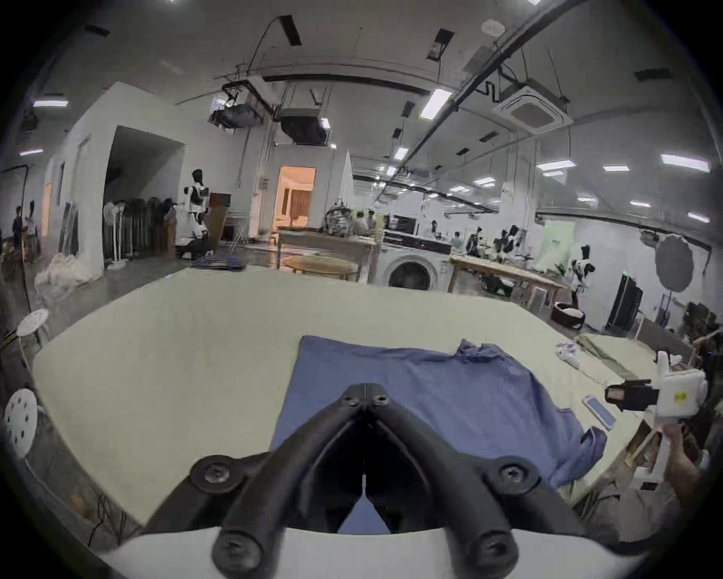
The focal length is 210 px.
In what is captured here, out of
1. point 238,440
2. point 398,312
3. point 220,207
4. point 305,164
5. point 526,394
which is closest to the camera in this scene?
point 238,440

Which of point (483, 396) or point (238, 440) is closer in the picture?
point (238, 440)

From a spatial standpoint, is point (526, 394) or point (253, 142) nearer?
point (526, 394)

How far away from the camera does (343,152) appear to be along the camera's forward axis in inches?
222.74

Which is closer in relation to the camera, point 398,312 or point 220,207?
point 398,312

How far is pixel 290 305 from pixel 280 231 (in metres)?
1.128

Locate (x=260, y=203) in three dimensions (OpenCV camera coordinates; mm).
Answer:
(-3067, -2621, 5722)

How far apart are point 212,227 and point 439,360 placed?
17.286ft

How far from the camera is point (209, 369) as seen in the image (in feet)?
1.145

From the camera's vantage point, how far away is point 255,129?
4538mm

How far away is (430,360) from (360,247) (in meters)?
1.288

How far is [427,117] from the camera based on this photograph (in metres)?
3.372

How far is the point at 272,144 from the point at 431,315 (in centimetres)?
697.5

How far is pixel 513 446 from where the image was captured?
27.2 cm

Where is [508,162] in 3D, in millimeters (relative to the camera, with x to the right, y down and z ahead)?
(4895, -4258, 5243)

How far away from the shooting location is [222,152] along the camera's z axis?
4148mm

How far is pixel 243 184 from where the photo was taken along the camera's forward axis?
5043 mm

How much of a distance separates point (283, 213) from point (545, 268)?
760.9cm

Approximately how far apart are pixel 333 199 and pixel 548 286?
5841 millimetres

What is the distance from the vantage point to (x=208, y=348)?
0.405m

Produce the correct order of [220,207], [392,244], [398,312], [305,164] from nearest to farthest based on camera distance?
[398,312]
[392,244]
[220,207]
[305,164]

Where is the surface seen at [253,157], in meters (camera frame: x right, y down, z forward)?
(-3.053, -3.767, 4.826)

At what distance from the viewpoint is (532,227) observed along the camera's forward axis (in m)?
5.398
